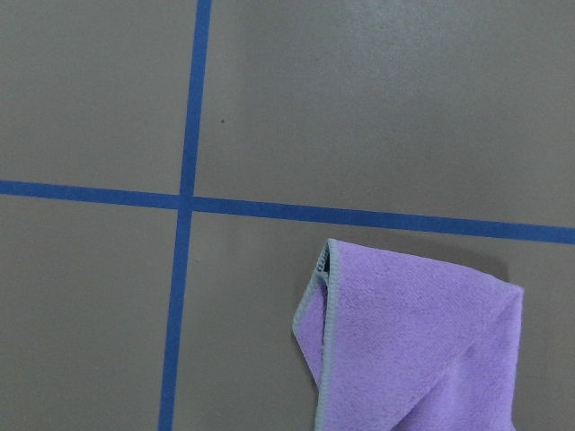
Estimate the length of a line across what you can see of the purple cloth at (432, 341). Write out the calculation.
Actual span ≈ 13.2 cm
Endpoints: (294, 333), (517, 346)
Apparent span = √((517 − 294)² + (346 − 333)²) = 223 px
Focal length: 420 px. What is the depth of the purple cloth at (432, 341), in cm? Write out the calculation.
Depth = focal length × actual span ÷ apparent span = 420 × 13.2 ÷ 223 = 24.9 cm
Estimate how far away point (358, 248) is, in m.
0.252
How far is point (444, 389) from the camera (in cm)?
24.0
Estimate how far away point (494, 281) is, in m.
0.240
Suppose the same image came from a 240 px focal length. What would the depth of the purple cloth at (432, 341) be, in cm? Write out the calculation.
Depth = focal length × actual span ÷ apparent span = 240 × 13.2 ÷ 223 = 14.2 cm
